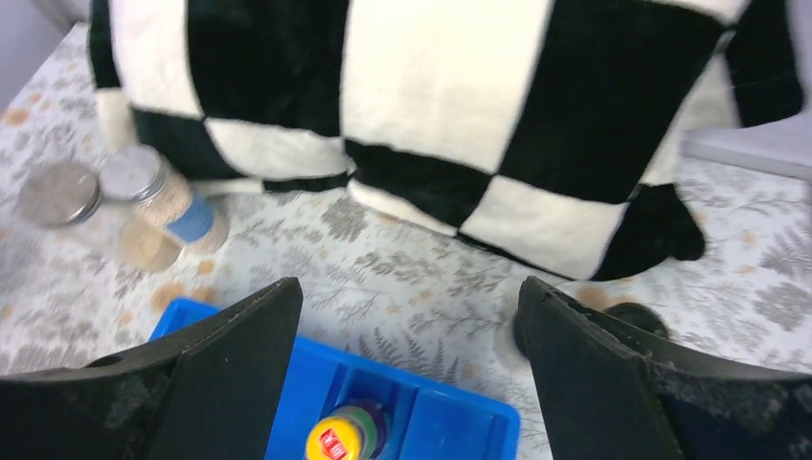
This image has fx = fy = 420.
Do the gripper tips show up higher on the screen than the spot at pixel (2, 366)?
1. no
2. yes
2.
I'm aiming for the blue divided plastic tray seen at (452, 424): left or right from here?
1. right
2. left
1.
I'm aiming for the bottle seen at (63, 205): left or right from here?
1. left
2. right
1.
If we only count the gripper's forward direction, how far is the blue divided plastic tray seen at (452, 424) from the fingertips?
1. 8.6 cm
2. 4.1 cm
2.
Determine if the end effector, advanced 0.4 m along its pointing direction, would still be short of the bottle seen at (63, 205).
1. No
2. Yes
1.
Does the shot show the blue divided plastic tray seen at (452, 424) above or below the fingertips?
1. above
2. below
2.
